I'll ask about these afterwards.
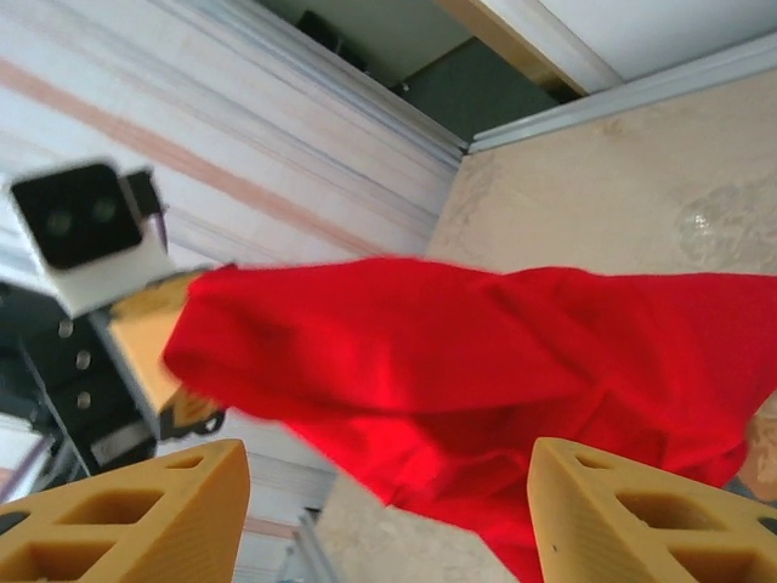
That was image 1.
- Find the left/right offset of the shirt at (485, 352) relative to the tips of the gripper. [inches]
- I'd say 1.2 in to the right.
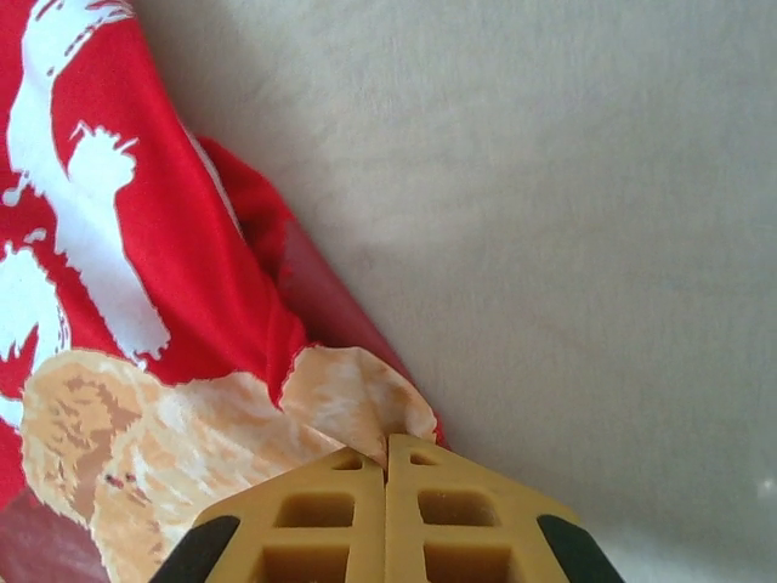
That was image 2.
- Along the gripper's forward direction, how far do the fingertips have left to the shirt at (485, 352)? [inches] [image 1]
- Looks like 2.1 in.
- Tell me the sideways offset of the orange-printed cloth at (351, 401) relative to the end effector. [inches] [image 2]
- It comes to 0.3 in to the left.
